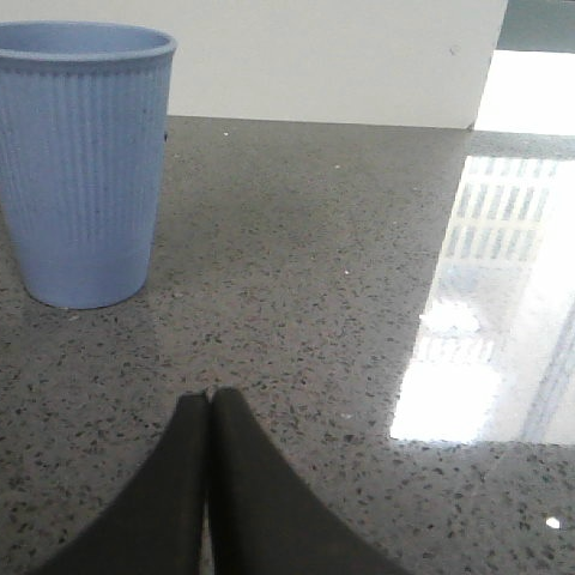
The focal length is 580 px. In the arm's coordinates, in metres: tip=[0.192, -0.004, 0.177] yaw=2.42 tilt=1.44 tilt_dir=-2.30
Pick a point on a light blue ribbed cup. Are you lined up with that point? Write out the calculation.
Light blue ribbed cup: pixel (68, 162)
Going straight down, the gripper lands: below the image
Gap right in the image ~ -0.052 m
Gap up in the image ~ 0.121 m
Image right, in the arm's axes = (cos(yaw), sin(yaw)) = (cos(2.42), sin(2.42)) = (-0.751, 0.661)
Image up, in the arm's axes = (-sin(yaw), cos(yaw)) = (-0.661, -0.751)
Move = gap right * image right + gap up * image up = -0.052 * (-0.751, 0.661) + 0.121 * (-0.661, -0.751) = (-0.041, -0.125) m
New position = tip + move = (0.192, -0.004) + (-0.041, -0.125) = (0.151, -0.129) m
Distance to move = sqrt((-0.041)**2 + (-0.125)**2) = 0.132 m
Lined up (within 0.02 m)? 0.132 >= 0.02, so no
